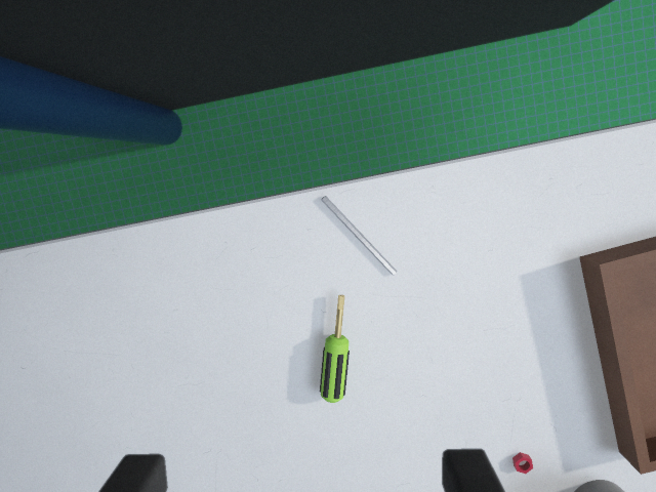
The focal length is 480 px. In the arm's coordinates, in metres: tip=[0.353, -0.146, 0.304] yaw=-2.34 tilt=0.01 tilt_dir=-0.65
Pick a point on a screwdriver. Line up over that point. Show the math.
Screwdriver: pixel (335, 361)
Spot straight below the gripper: (325, 263)
Gap right in the picture ≈ 0.006 m
Gap up in the picture ≈ -0.068 m
Picture right, in the arm's axes = (cos(yaw), sin(yaw)) = (cos(-2.34), sin(-2.34)) = (-0.696, -0.718)
Picture up, in the arm's axes = (-sin(yaw), cos(yaw)) = (0.718, -0.696)
Move = gap right × picture right + gap up × picture up = 0.006 × (-0.696, -0.718) + (-0.068) × (0.718, -0.696) = (-0.053, 0.043) m
Goal = tip + move = (0.353, -0.146) + (-0.053, 0.043) = (0.300, -0.103) m
Distance to move = √((-0.053)² + 0.043²) = 0.068 m
Lined up already (within 0.02 m)? 0.068 ≥ 0.02, so no
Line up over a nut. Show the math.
Nut: pixel (525, 466)
Spot straight below the gripper: (325, 263)
Gap right in the picture ≈ 0.152 m
Gap up in the picture ≈ -0.164 m
Picture right, in the arm's axes = (cos(yaw), sin(yaw)) = (cos(-2.34), sin(-2.34)) = (-0.696, -0.718)
Picture up, in the arm's axes = (-sin(yaw), cos(yaw)) = (0.718, -0.696)
Move = gap right × picture right + gap up × picture up = 0.152 × (-0.696, -0.718) + (-0.164) × (0.718, -0.696) = (-0.224, 0.005) m
Goal = tip + move = (0.353, -0.146) + (-0.224, 0.005) = (0.129, -0.141) m
Distance to move = √((-0.224)² + 0.005²) = 0.224 m
Lined up already (within 0.02 m)? 0.224 ≥ 0.02, so no
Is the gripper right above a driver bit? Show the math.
Driver bit: pixel (359, 235)
Spot straight below the gripper: (325, 263)
Gap right in the picture ≈ 0.025 m
Gap up in the picture ≈ 0.022 m
Picture right, in the arm's axes = (cos(yaw), sin(yaw)) = (cos(-2.34), sin(-2.34)) = (-0.696, -0.718)
Picture up, in the arm's axes = (-sin(yaw), cos(yaw)) = (0.718, -0.696)
Move = gap right × picture right + gap up × picture up = 0.025 × (-0.696, -0.718) + 0.022 × (0.718, -0.696) = (-0.002, -0.033) m
Goal = tip + move = (0.353, -0.146) + (-0.002, -0.033) = (0.351, -0.179) m
Distance to move = √((-0.002)² + (-0.033)²) = 0.033 m
Lined up (within 0.02 m)? 0.033 ≥ 0.02, so no
